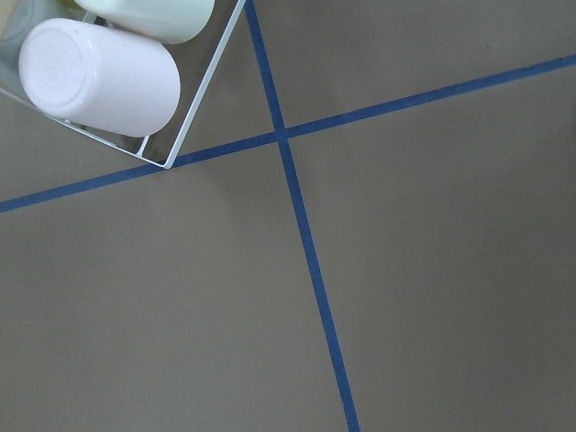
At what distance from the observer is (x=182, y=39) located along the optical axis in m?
0.328

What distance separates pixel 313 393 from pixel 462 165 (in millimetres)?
249

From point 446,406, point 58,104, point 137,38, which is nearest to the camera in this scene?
point 58,104

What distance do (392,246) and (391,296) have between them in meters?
0.046

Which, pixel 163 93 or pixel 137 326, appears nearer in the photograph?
pixel 163 93

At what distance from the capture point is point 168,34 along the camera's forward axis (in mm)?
313

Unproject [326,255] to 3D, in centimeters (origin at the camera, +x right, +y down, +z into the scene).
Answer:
(3.5, 3.6, 39.4)

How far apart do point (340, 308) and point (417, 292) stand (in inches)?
2.82

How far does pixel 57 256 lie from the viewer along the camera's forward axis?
1.338 ft

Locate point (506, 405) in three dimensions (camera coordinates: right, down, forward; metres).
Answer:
(0.196, 0.170, 0.378)

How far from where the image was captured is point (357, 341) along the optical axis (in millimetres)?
389

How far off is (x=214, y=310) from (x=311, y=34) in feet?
0.901

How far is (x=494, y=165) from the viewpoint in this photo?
1.273 ft

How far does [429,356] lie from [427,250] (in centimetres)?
9.5

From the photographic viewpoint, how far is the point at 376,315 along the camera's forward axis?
1.275 feet

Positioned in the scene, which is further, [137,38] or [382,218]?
[382,218]

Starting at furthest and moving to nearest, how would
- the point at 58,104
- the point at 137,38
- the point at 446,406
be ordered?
the point at 446,406 > the point at 137,38 > the point at 58,104

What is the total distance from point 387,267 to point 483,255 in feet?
0.286

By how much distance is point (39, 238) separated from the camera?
1.344 feet

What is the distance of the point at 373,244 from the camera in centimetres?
39.1

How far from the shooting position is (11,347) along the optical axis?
407 millimetres

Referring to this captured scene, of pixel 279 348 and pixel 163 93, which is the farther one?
pixel 279 348

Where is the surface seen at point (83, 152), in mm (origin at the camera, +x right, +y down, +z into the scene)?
(-197, -61, 411)
